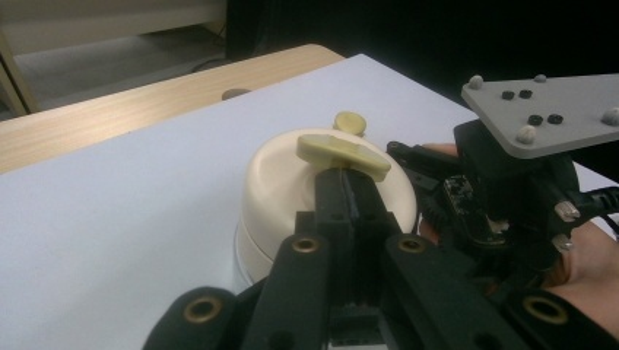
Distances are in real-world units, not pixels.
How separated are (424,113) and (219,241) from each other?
0.335 meters

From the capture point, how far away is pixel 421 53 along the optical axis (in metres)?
0.658

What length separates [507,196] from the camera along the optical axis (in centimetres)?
12.6

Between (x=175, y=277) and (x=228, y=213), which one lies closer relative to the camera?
(x=175, y=277)

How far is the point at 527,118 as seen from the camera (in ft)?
0.387

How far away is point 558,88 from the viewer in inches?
5.29

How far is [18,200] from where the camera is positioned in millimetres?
228

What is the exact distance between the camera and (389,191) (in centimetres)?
13.0

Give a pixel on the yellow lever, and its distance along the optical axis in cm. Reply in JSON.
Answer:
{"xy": [343, 148], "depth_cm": 11.0}

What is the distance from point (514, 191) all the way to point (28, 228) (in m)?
0.288

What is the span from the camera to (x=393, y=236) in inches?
2.94

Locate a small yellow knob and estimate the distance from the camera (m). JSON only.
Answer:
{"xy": [349, 121], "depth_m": 0.180}

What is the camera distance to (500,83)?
144mm

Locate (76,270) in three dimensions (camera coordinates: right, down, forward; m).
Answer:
(-0.149, 0.061, 0.201)

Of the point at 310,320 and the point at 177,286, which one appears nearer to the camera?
the point at 310,320

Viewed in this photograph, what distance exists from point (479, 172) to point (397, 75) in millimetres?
424

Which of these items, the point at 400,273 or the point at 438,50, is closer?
the point at 400,273

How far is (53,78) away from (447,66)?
5.219 feet

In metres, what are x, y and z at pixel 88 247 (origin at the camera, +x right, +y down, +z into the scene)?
(-0.150, 0.049, 0.213)
